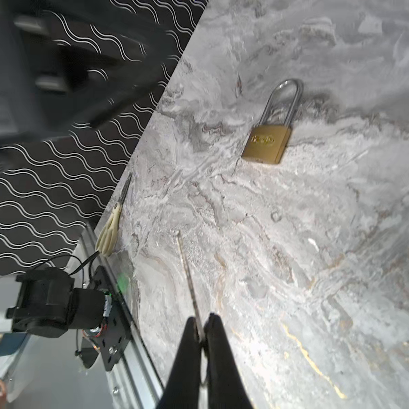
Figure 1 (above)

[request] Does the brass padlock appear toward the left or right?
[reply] right
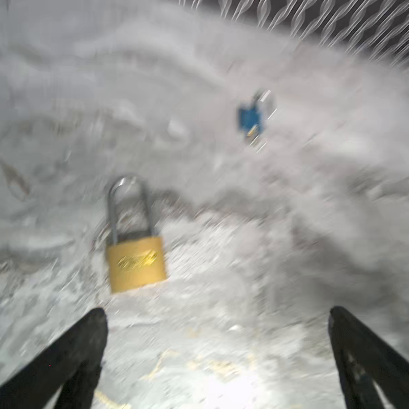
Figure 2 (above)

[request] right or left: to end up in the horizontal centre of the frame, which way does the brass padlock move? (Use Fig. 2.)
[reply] right
